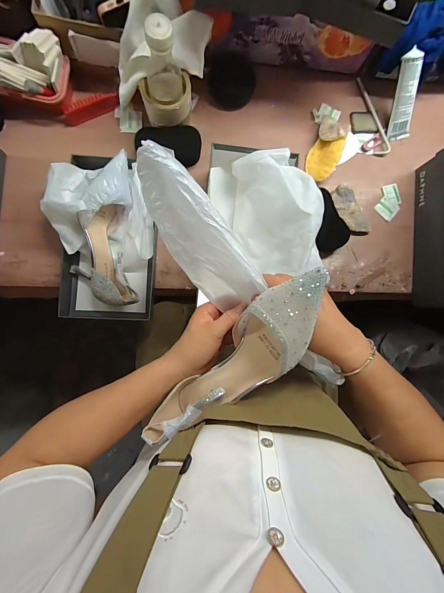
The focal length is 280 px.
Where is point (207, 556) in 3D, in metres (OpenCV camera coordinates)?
(-0.010, 0.175, 0.187)

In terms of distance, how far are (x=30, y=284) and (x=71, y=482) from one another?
1.281 ft

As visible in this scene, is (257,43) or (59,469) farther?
(257,43)

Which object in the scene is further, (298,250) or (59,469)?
(298,250)

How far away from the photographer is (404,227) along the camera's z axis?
58.0 centimetres

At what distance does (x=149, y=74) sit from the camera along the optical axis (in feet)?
1.49

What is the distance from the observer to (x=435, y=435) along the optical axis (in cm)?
31.8

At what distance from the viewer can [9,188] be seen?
1.808 feet

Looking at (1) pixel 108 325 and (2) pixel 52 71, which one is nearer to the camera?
(2) pixel 52 71

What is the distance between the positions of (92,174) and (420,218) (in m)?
0.65

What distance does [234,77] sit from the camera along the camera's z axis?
55.4 cm

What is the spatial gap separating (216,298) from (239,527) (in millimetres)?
236

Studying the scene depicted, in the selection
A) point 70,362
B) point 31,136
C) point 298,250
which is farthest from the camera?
point 70,362

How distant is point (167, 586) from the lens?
0.571ft

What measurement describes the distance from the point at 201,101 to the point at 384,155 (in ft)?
1.32

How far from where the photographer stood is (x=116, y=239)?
0.54 metres

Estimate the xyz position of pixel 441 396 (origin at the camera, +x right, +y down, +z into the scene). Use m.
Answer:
(0.583, 0.264, 0.737)

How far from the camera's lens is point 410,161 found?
23.30 inches

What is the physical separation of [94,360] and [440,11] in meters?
1.30

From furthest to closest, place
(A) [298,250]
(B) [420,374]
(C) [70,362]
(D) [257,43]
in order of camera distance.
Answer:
1. (C) [70,362]
2. (B) [420,374]
3. (D) [257,43]
4. (A) [298,250]

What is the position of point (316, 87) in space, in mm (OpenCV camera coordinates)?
(197, -438, 581)

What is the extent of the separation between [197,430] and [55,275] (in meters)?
0.42

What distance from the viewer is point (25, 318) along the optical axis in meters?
1.16
